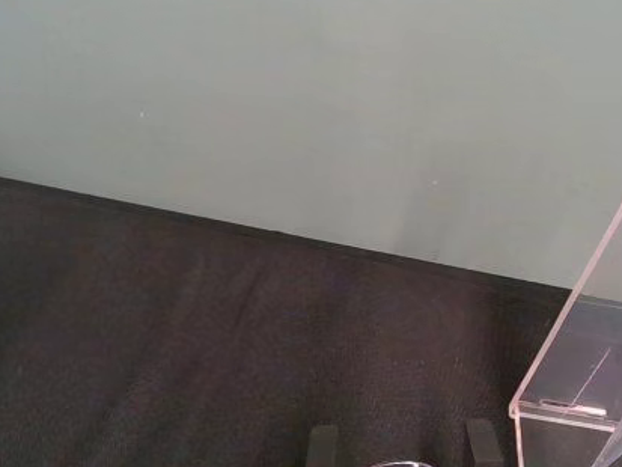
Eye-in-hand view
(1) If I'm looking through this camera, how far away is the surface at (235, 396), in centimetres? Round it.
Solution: approximately 23cm
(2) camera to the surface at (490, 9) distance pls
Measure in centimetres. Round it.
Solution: approximately 45cm
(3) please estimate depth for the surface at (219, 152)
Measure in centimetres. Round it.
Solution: approximately 62cm
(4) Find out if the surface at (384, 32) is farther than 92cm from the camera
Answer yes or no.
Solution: no
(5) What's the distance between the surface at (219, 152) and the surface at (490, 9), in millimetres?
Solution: approximately 303mm
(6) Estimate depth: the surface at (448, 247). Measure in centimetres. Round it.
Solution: approximately 64cm
